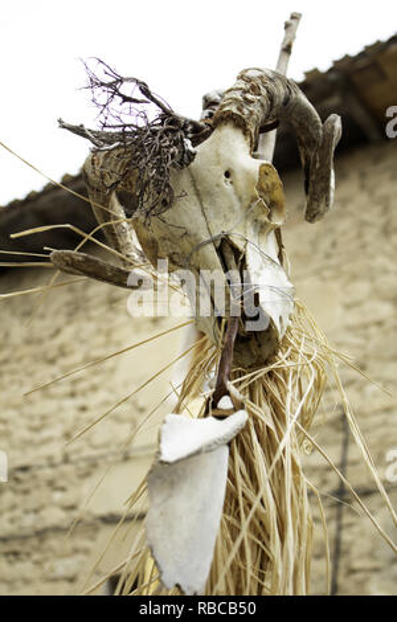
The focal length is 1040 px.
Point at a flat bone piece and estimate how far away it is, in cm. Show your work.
Location: (187, 516)
Edge pixels: (171, 588), (179, 416)
Size in the image = √((179 - 171)² + (588 - 416)²) = 172 px
True size ≈ 16.1 cm
Depth = focal length · true size / size in the image = 1040 · 16.1 / 172 = 97.3 cm
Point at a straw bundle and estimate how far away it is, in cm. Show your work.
Location: (257, 474)
Edge pixels: (222, 593), (302, 307)
Size in the image = √((302 - 222)² + (593 - 307)²) = 297 px
True size ≈ 33.5 cm
Depth = focal length · true size / size in the image = 1040 · 33.5 / 297 = 117.3 cm
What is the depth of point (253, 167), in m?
1.206
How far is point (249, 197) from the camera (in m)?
1.205
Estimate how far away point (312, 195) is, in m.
1.377
